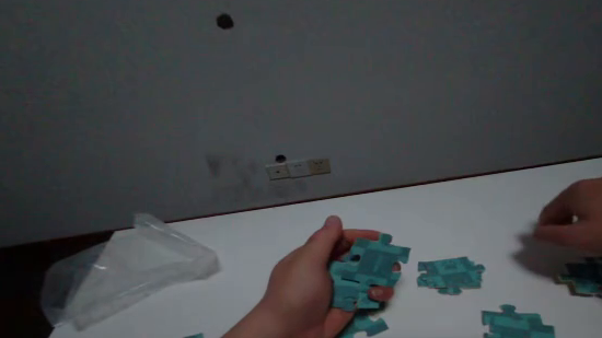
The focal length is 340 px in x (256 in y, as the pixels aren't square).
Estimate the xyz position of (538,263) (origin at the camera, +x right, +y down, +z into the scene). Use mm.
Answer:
(246, 121, 305)

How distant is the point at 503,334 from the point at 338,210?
293mm

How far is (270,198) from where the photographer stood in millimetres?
1479

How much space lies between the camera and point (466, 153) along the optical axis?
4.723ft

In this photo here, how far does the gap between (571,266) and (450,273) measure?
0.383ft

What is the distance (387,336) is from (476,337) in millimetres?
80

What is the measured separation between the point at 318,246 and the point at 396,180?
1.28 metres

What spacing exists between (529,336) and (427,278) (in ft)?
0.38

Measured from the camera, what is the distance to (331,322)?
0.25m

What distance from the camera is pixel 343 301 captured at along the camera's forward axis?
25.6 cm

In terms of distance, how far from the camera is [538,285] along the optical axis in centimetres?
28.1

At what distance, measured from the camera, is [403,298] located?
0.30m

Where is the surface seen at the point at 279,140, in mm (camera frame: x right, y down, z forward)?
(-76, -129, 1384)

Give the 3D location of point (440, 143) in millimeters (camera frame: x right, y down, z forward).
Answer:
(561, -137, 1413)

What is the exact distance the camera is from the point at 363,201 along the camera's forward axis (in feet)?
1.60

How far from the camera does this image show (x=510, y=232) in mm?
366

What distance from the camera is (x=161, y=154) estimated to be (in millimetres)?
1387

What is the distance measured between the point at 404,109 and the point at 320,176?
45.8 centimetres
